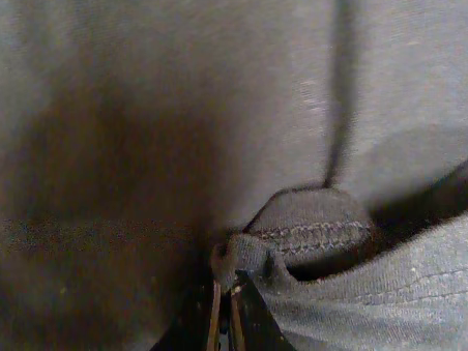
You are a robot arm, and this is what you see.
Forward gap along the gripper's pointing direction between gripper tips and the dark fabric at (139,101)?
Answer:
22 millimetres
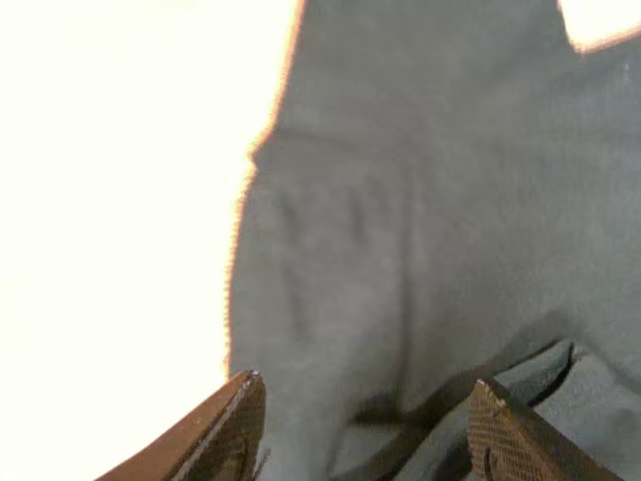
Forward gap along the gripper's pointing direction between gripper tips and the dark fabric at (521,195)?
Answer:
143 millimetres
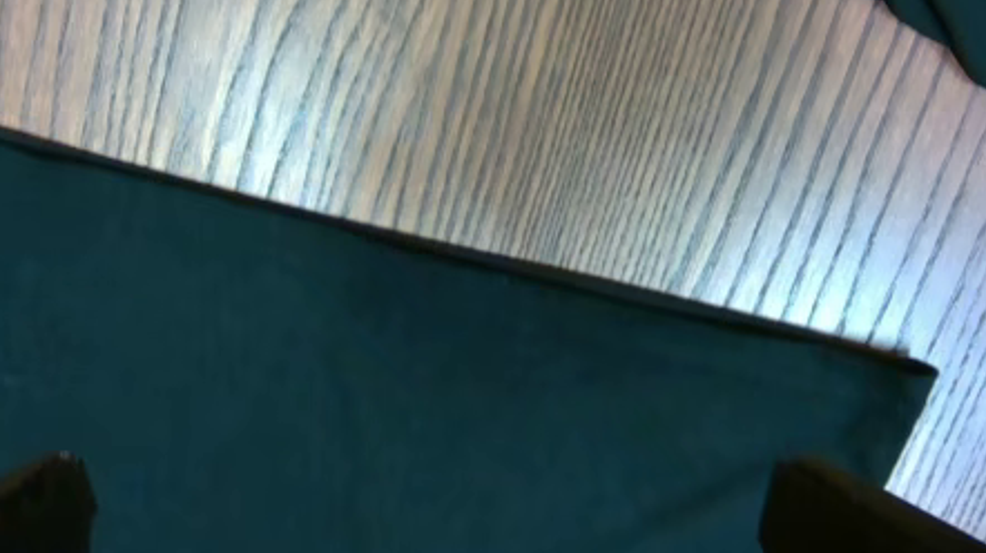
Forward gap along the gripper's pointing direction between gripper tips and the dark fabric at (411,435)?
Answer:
121 millimetres
